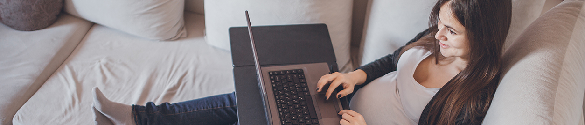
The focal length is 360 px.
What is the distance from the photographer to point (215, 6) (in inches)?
52.1

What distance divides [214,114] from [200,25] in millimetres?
639

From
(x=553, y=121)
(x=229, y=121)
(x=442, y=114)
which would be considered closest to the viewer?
(x=553, y=121)

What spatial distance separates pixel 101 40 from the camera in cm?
146

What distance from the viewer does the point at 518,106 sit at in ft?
2.18

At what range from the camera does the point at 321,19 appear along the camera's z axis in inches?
49.8

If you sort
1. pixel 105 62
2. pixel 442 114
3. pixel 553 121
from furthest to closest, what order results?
pixel 105 62 → pixel 442 114 → pixel 553 121

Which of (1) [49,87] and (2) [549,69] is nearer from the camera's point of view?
(2) [549,69]

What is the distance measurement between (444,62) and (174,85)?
0.89 metres

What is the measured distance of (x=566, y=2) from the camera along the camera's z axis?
35.2 inches

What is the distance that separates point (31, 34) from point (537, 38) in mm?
1686

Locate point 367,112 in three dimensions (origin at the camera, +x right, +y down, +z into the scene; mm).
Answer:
(209, 137, 992)

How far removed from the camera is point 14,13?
134 centimetres

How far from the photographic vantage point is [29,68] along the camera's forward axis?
125 centimetres

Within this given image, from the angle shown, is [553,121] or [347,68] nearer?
[553,121]

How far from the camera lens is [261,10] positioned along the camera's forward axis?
1.26 metres

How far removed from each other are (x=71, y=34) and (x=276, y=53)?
2.98 feet

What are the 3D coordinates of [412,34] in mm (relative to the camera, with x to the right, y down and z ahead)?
(382, -89, 1140)

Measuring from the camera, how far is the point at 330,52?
1163 mm

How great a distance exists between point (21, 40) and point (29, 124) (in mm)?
437

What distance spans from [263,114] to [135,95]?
57 centimetres

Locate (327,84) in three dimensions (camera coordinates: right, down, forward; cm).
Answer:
(9, 6, 97)

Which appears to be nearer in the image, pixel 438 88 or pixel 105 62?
pixel 438 88
